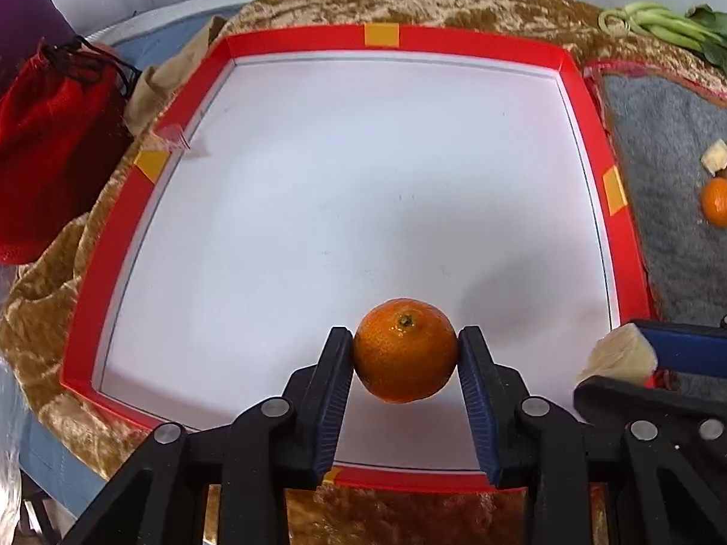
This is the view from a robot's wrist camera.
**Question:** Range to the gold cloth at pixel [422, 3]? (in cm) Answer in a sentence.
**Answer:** Seen from the camera, the gold cloth at pixel [422, 3] lies at a depth of 28.1 centimetres.

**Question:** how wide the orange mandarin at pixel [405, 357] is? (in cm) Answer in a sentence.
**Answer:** From the image, the width of the orange mandarin at pixel [405, 357] is estimated at 3.1 centimetres.

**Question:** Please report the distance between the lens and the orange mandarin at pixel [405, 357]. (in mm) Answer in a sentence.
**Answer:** The distance from the camera to the orange mandarin at pixel [405, 357] is 98 millimetres.

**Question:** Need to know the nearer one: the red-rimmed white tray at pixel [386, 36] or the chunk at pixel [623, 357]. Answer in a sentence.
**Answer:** In this photo, of the red-rimmed white tray at pixel [386, 36] and the chunk at pixel [623, 357], the one closer to the camera is the chunk.

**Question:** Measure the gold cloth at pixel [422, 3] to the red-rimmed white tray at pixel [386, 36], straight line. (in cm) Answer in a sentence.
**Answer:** Measured point to point, the gold cloth at pixel [422, 3] and the red-rimmed white tray at pixel [386, 36] are 8.7 centimetres apart.

